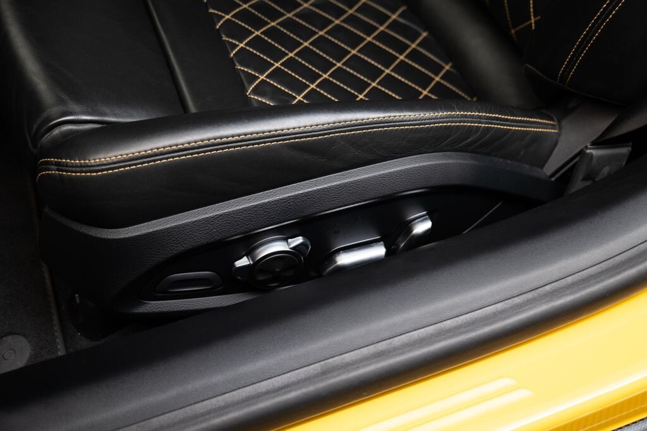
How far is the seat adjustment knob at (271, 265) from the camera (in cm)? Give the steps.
Endpoints: (232, 265), (310, 251)
Actual span ≈ 7.3 cm
Span in pixels = √((310 − 232)² + (265 − 251)²) = 79 px
Focal length ≈ 740 px
Depth = focal length × actual span / span in pixels = 740 × 7.3 / 79 = 68.4 cm
